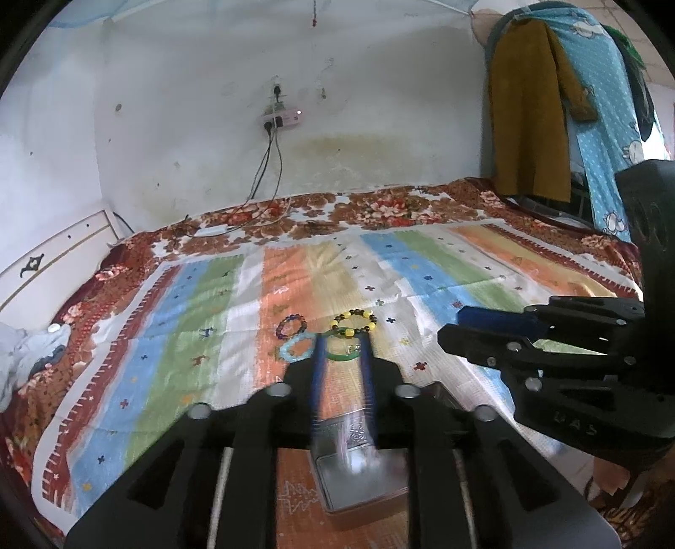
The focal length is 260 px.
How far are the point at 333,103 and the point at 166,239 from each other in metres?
0.940

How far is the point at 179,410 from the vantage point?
10.55 inches

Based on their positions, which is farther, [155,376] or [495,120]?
[495,120]

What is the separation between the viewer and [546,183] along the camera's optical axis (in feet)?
2.623

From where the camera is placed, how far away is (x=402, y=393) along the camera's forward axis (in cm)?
7.4

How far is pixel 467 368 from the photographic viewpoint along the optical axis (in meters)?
0.313

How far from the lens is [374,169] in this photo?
1159mm

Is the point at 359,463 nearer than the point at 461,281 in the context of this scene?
Yes

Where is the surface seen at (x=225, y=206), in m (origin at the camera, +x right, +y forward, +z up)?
(-0.535, 1.077, 0.333)

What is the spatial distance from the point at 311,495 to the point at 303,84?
4.218ft

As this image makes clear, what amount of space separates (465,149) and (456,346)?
1.449 m

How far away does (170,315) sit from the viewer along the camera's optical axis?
484 millimetres

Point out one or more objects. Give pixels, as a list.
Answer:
- open metal tin [367, 507]
- green bangle [344, 357]
- dark beaded bracelet [291, 326]
- pale beaded bracelet [354, 449]

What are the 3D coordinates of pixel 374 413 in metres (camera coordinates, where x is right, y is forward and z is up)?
(0.010, 0.070, -0.040)

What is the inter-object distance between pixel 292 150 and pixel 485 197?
0.937 metres

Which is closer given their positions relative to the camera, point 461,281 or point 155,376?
point 155,376

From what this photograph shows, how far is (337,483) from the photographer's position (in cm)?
19.5

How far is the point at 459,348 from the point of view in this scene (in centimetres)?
12.8
